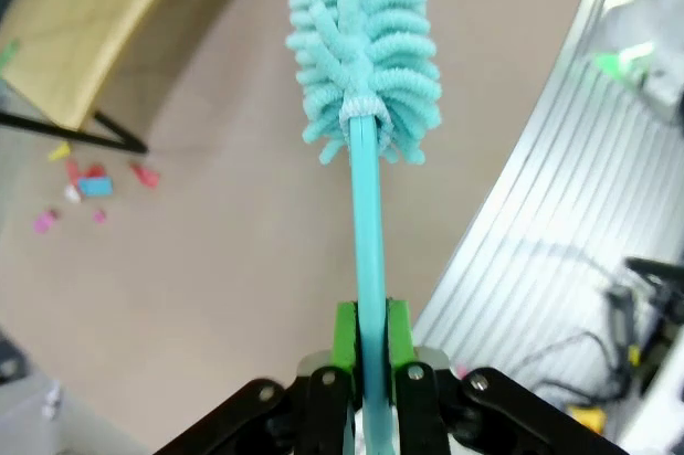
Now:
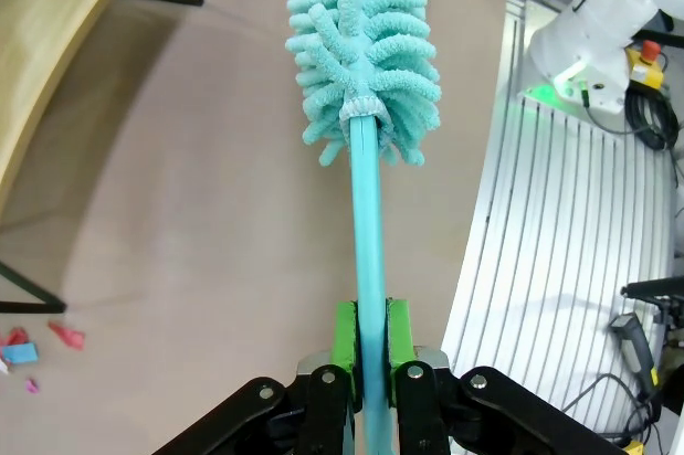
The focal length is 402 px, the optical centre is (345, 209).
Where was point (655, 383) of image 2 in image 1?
[634, 364]
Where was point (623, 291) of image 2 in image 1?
[627, 262]
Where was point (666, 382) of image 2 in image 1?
[641, 365]
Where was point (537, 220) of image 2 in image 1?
[569, 173]
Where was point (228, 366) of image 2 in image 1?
[277, 221]
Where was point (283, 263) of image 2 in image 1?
hidden
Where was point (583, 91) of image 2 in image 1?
[644, 73]
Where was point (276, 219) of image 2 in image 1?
hidden
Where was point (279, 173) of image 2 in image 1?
hidden
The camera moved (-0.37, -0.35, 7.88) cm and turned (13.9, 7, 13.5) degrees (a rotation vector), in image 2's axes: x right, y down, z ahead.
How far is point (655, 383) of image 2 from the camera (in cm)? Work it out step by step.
In image 1: (634, 364)
Lens distortion: too large to triangulate
Estimated depth ~ 50.4 cm
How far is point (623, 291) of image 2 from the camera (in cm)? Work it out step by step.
In image 1: (627, 262)
Lens distortion: too large to triangulate
Estimated depth ~ 47.0 cm
